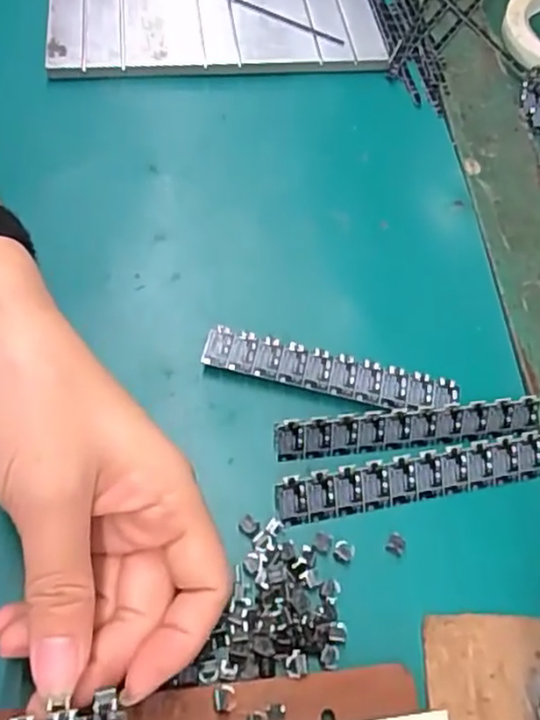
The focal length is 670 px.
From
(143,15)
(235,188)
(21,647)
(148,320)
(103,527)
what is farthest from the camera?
(143,15)

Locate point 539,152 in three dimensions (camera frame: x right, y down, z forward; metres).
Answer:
(0.154, -0.119, 0.373)

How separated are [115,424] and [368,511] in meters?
0.109

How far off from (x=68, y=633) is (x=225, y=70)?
1.009 ft

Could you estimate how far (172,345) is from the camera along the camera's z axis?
298mm

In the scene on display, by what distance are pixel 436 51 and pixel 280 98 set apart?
11.0 centimetres

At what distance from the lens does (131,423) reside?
0.221 meters

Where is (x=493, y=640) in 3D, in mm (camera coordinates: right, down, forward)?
(79, 98, 250)

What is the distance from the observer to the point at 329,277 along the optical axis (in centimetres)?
32.5

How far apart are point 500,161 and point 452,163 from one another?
2.9cm

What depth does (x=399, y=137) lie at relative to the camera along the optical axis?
36.9 cm

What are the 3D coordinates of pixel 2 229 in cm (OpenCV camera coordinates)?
(-9.8, -4.8, 24.3)

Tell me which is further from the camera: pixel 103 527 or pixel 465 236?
pixel 465 236

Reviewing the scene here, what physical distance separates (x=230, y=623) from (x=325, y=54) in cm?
31.5

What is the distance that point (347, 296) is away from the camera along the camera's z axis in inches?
12.67

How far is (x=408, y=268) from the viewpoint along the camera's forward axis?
326 millimetres

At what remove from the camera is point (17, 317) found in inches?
8.78

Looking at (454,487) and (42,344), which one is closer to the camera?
(42,344)

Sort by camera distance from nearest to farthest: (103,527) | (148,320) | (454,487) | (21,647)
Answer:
(21,647) < (103,527) < (454,487) < (148,320)

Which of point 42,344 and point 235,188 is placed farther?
point 235,188

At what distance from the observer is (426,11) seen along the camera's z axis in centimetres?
42.1

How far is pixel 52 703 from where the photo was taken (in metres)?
0.197

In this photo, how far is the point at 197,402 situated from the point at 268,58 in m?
0.222
